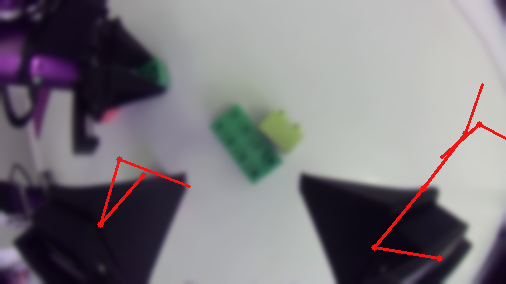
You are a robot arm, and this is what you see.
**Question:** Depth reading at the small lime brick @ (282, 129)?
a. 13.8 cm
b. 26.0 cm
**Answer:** a.

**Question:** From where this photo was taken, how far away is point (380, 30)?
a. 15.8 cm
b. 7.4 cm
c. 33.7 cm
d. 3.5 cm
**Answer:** a.

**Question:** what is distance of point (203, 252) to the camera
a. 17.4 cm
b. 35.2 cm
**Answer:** a.

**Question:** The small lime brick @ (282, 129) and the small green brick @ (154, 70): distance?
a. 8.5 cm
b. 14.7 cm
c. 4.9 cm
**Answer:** b.

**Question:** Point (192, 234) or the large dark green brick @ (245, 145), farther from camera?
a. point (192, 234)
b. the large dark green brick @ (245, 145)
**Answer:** a.

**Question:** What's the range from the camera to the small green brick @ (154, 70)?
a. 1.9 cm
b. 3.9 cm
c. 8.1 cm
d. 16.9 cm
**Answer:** d.

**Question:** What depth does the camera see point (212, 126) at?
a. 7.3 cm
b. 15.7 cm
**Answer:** b.

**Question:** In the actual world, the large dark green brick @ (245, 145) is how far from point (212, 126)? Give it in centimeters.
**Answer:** 3.3 cm.

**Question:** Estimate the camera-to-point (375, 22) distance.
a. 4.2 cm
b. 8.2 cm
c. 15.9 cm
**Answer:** c.

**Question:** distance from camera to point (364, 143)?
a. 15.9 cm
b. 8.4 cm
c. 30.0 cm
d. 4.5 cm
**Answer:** a.

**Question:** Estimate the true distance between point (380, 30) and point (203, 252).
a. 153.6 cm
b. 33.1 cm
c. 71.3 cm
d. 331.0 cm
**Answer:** b.

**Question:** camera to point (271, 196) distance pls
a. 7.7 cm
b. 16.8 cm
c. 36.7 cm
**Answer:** b.

